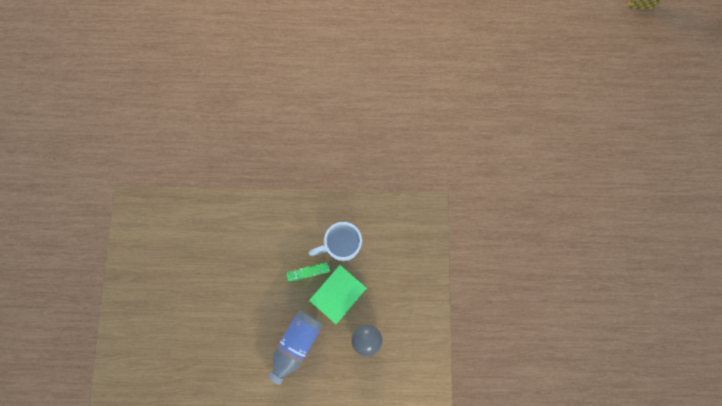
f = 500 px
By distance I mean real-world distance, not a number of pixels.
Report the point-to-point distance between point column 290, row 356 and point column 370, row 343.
16.6 cm.
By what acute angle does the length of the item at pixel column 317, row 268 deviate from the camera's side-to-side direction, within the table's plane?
15 degrees.
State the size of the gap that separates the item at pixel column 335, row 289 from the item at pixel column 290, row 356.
1.8 cm.
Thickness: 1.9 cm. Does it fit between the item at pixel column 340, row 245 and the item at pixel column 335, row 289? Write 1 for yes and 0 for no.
0
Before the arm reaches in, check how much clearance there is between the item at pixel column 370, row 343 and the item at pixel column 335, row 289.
4.0 cm.
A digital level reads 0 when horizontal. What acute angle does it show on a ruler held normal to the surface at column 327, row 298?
90 degrees.
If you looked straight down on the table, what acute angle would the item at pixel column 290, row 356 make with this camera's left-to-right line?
60 degrees.
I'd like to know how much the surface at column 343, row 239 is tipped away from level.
0 degrees.
